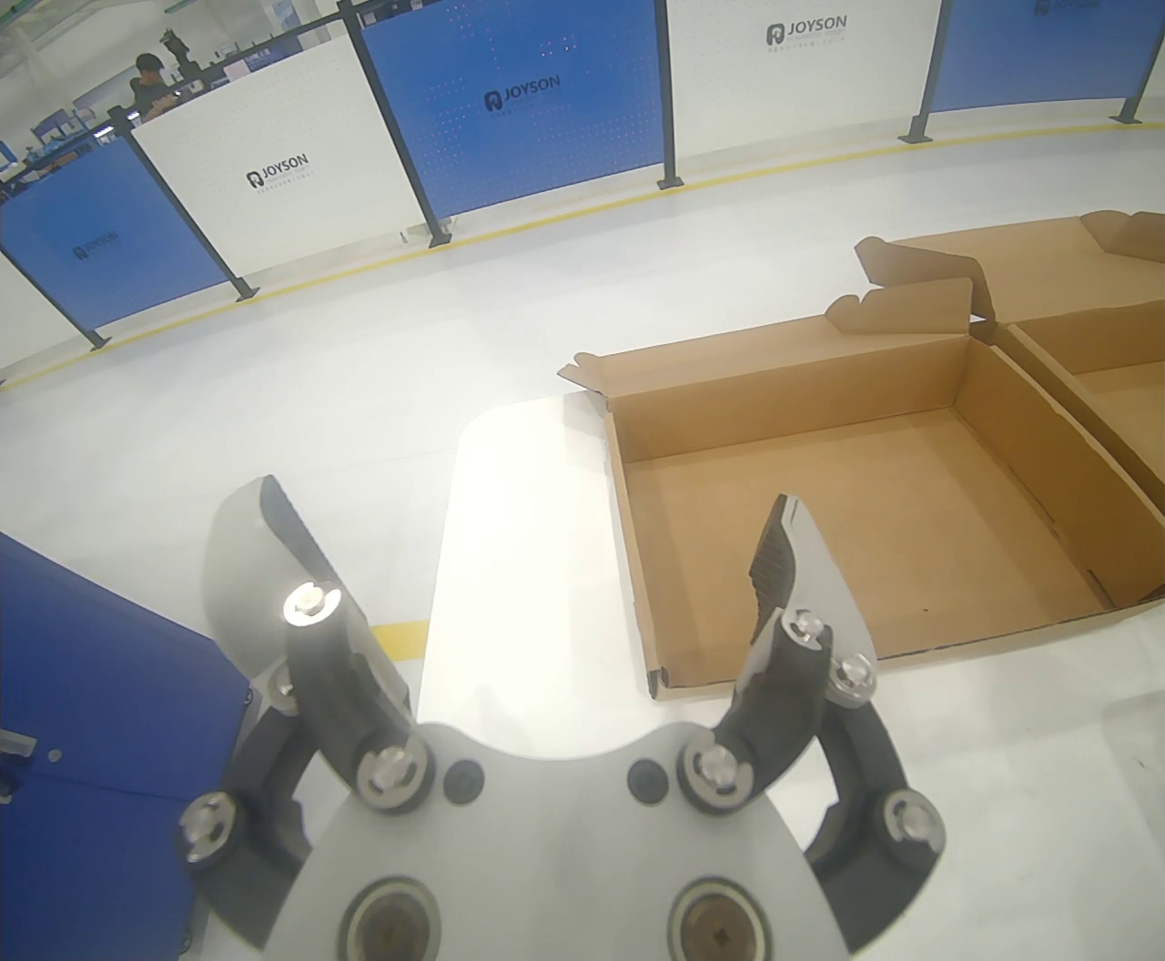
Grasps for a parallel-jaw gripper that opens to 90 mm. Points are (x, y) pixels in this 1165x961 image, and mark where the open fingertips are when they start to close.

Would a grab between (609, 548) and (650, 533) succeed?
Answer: Yes

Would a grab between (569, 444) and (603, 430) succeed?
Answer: No

